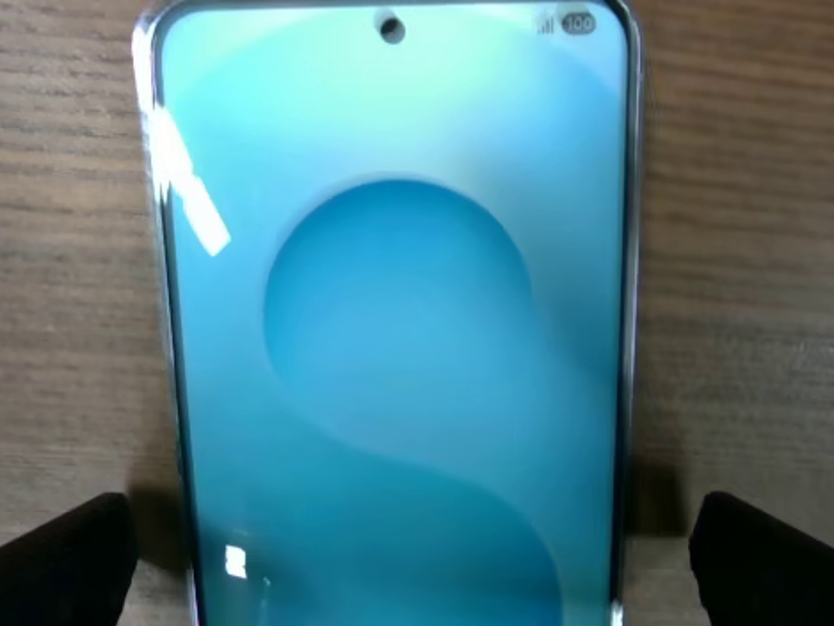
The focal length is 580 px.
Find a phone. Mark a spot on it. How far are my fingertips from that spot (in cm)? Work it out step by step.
Where the fingertips would meet: pixel (413, 525), depth ≈ 9.5 cm
Phone: pixel (392, 143), depth ≈ 8.7 cm
Ahead = object depth - fingertip depth = 8.7 - 9.5 = -0.8 cm
Right of the fingertips ≈ -0.3 cm
Down from the fingertips ≈ -6.1 cm
Total distance = √(ahead² + right² + down²) = √((-0.8)² + (-0.3)² + (-6.1)²) = 6.2 cm
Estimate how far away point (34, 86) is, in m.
0.09
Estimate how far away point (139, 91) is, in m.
0.09
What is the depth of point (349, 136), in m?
0.09
